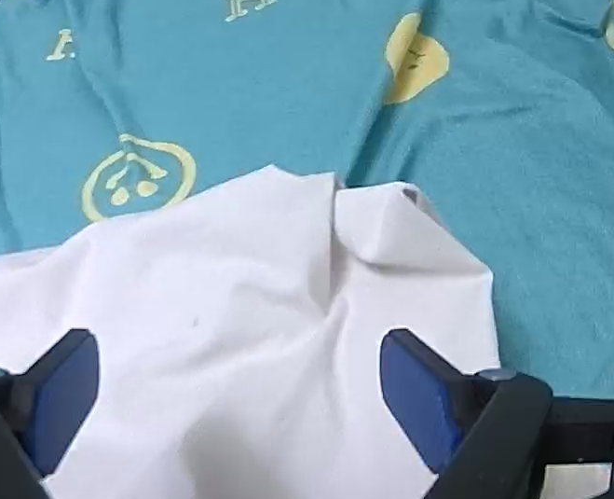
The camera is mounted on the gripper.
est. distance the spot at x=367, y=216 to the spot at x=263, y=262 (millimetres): 42
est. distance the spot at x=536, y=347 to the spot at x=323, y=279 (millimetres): 95
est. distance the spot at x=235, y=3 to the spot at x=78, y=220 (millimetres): 237
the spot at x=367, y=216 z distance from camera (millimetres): 252
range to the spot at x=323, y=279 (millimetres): 255
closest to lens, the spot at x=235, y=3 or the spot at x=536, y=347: spot at x=536, y=347
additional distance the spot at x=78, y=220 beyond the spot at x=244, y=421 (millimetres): 147
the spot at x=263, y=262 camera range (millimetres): 254
